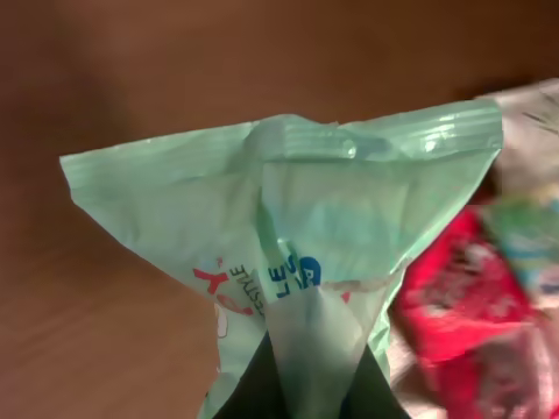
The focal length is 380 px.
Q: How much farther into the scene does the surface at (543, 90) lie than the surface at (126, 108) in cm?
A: 5.1
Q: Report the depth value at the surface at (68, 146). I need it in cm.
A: 18.1
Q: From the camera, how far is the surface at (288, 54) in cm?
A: 20.8
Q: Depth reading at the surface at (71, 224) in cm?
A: 18.3
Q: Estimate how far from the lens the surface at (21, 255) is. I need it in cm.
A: 17.8
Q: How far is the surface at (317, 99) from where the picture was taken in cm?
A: 21.4
